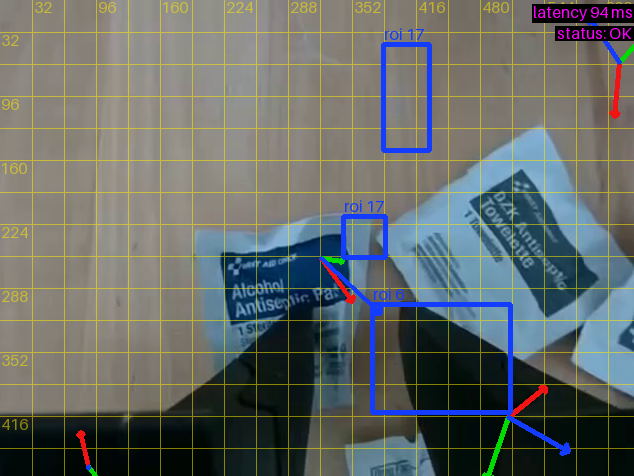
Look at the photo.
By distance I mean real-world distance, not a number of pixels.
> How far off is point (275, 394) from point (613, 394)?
0.096 meters.
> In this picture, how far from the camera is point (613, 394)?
0.109 meters.
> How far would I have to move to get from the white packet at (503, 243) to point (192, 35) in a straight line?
0.103 meters.
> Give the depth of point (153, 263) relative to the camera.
0.111 meters.
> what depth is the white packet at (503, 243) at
0.112 meters.
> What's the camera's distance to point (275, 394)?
0.062 meters.
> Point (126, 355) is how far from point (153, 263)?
0.024 meters.
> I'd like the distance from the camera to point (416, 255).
0.111 meters.
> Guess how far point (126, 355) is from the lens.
0.108 meters.
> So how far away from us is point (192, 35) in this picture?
0.121 meters.
